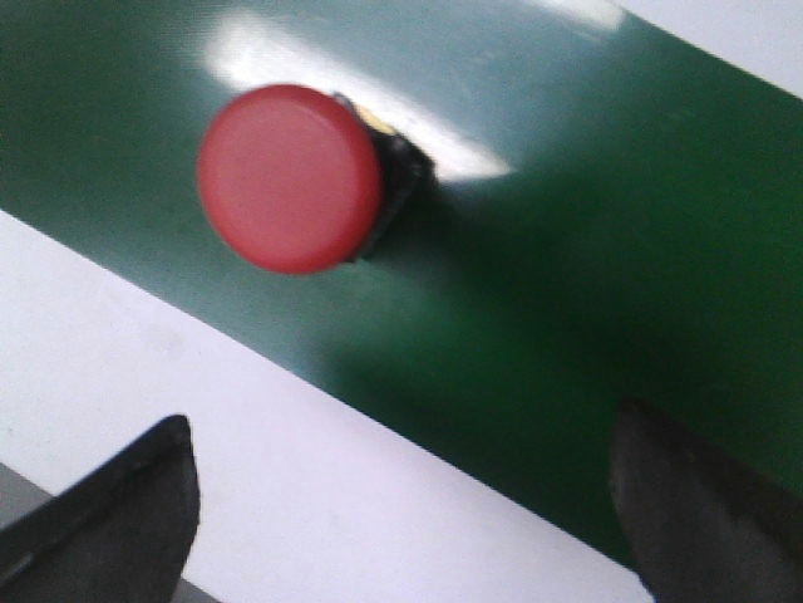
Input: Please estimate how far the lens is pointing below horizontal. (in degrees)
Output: 77
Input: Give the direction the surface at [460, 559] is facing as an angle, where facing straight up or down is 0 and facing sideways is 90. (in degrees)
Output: 0
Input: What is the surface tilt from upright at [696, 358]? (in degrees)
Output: 89
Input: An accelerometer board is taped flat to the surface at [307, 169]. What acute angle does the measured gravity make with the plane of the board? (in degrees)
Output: 89
